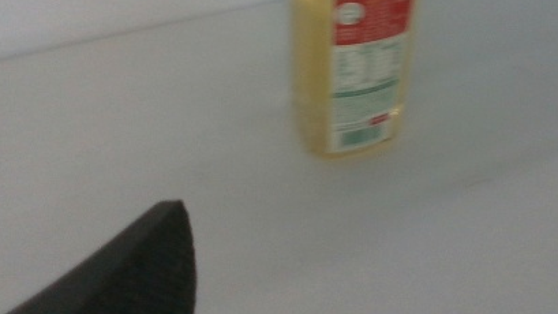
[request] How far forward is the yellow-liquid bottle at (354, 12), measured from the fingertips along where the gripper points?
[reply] About 19 cm, forward only.
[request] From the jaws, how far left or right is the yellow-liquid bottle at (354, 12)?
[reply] Probably 1 cm to the left.
